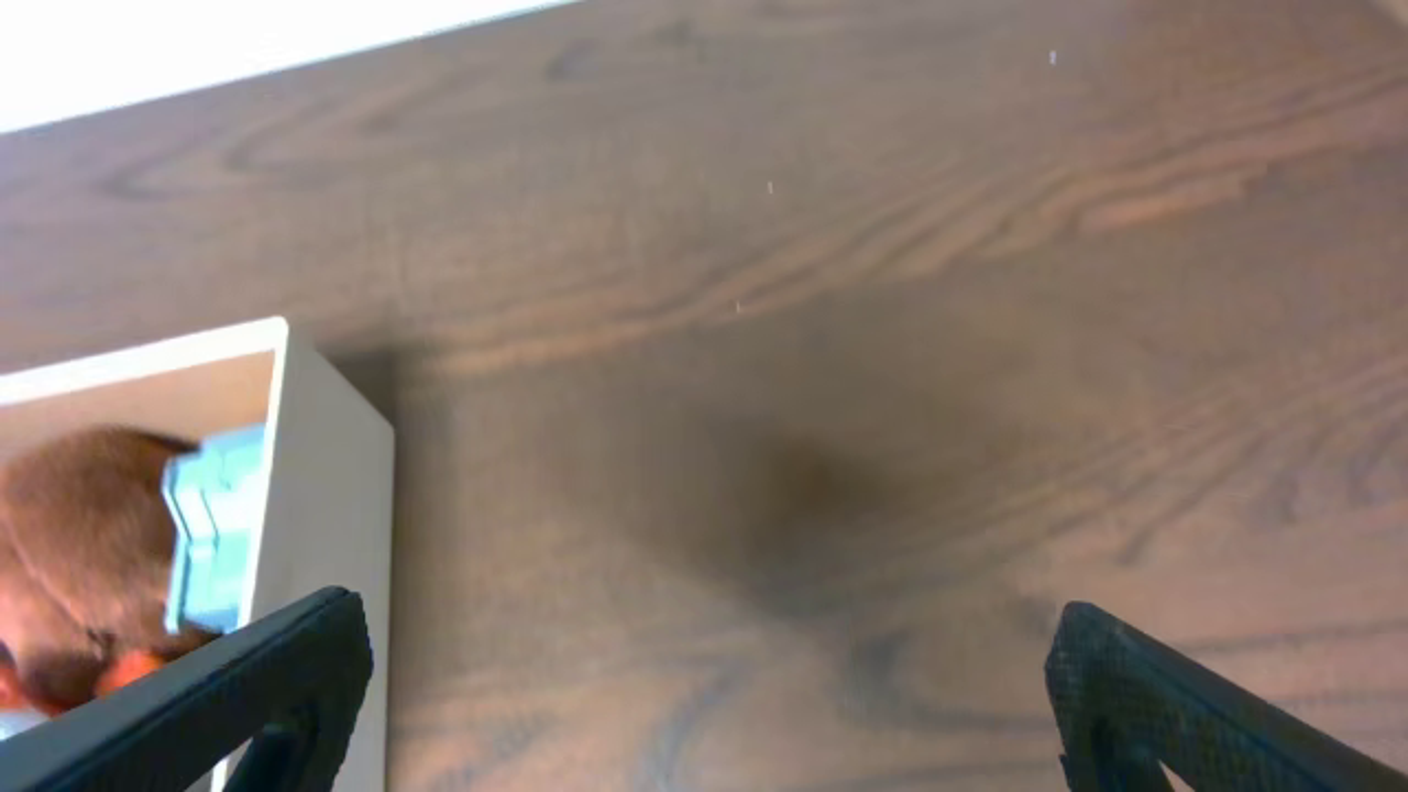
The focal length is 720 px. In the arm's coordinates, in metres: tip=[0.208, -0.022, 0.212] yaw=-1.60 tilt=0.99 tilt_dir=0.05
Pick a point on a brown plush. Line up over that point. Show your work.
Brown plush: at (84, 518)
Going straight down, the gripper lands at: (768, 773)
Error right in the picture ≈ -0.266 m
Error up in the picture ≈ 0.085 m
Picture right, in the arm's axes = (cos(yaw), sin(yaw)) = (cos(-1.60), sin(-1.60)) = (-0.029, -1.000)
Picture up, in the arm's axes = (-sin(yaw), cos(yaw)) = (1.000, -0.029)
Move = error right * picture right + error up * picture up = -0.266 * (-0.029, -1.000) + 0.085 * (1.000, -0.029) = (0.093, 0.264) m
Target = tip + move = (0.208, -0.022) + (0.093, 0.264) = (0.301, 0.242) m
Distance to move = sqrt(0.093^2 + 0.264^2) = 0.280 m
Already lined up (within 0.02 m)? 0.280 >= 0.02, so no
